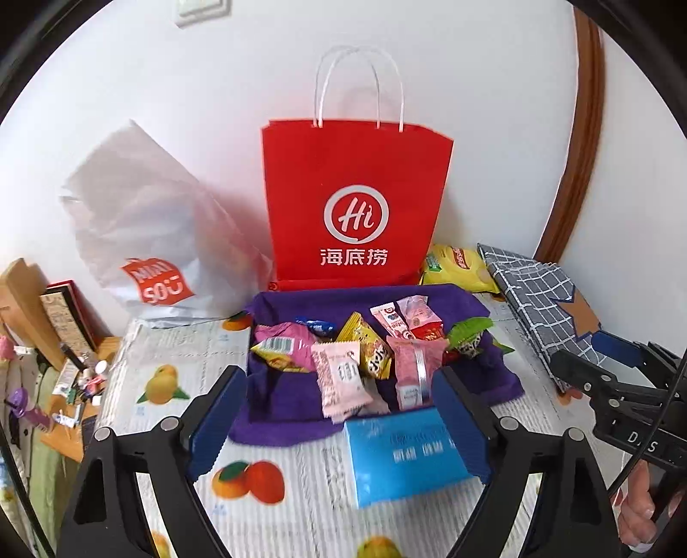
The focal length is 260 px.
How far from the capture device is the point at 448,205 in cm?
47.0

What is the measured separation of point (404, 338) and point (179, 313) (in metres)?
0.33

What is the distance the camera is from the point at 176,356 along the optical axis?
331 millimetres

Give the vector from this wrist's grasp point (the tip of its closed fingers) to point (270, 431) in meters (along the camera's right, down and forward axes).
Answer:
(-0.070, 0.103, 0.111)

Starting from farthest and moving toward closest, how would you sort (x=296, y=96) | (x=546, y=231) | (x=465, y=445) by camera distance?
(x=546, y=231)
(x=296, y=96)
(x=465, y=445)

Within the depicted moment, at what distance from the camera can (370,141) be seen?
0.860 feet

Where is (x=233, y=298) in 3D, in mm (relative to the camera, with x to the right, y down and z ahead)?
(-155, 0, 367)

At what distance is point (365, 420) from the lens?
23.4 cm

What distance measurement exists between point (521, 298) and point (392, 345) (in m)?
0.28

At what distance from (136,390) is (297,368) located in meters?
0.25

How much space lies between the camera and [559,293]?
452 millimetres

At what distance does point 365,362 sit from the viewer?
1.005 feet

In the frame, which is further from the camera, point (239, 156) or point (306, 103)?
point (239, 156)

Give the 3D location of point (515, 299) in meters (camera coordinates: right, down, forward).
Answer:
(0.315, 0.002, 0.393)

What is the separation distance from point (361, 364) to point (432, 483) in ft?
0.54

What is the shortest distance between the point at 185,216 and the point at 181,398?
9.10 inches

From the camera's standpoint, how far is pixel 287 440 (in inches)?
9.80

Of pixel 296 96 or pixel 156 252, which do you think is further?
pixel 296 96

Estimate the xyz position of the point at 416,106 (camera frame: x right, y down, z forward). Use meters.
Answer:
(0.127, -0.313, 0.334)

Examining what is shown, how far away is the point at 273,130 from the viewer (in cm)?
23.9

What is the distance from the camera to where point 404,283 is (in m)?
0.42

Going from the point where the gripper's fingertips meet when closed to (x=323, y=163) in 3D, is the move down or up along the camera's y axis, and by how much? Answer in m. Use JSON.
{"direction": "up", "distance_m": 0.190}

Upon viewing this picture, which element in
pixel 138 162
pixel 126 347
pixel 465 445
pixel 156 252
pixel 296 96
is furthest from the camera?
pixel 126 347

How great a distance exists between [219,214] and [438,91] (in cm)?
40.2

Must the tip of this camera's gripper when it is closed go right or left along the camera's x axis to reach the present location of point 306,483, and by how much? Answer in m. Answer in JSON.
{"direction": "left", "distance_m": 0.034}

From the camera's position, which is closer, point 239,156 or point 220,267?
point 220,267

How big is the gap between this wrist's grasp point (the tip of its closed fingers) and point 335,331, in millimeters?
203
